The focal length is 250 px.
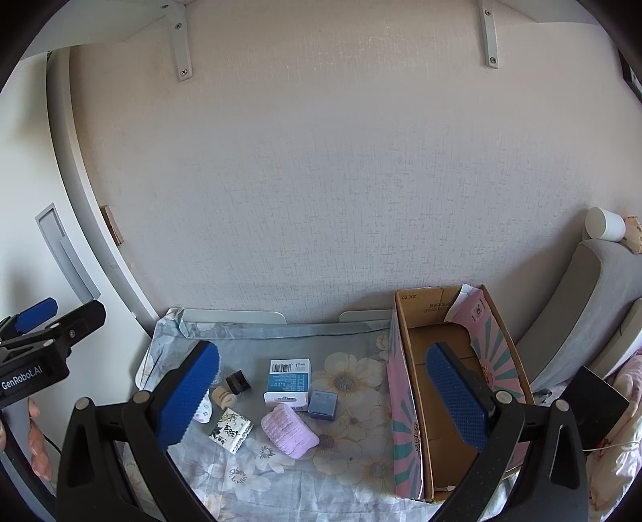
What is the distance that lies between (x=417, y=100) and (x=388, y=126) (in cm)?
4.6

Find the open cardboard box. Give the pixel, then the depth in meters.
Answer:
[438,418], 0.260 meters

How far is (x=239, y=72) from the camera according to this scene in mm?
188

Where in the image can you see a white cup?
(605, 223)

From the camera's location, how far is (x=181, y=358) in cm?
38.0

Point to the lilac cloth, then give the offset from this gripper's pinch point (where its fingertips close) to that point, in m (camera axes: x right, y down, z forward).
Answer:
[289,430], offset (-0.038, 0.151, 0.116)

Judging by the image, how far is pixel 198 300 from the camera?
0.408 meters

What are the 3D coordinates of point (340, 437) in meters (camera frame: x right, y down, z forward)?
(0.025, 0.217, 0.268)

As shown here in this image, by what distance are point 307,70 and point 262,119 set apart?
0.238 feet

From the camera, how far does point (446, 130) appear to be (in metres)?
0.212

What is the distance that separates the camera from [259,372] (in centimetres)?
35.8

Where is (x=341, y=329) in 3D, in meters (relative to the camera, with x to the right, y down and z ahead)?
(0.034, 0.097, 0.401)

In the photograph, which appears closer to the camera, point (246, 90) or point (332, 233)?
point (246, 90)

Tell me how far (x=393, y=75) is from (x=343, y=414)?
0.414 meters

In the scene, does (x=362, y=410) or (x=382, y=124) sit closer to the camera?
(x=382, y=124)

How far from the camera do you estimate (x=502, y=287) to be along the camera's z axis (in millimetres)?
341

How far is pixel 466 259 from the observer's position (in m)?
0.316

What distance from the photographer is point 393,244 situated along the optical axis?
0.314 m

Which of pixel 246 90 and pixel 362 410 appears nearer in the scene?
pixel 246 90

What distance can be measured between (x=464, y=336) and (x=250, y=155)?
16.35 inches
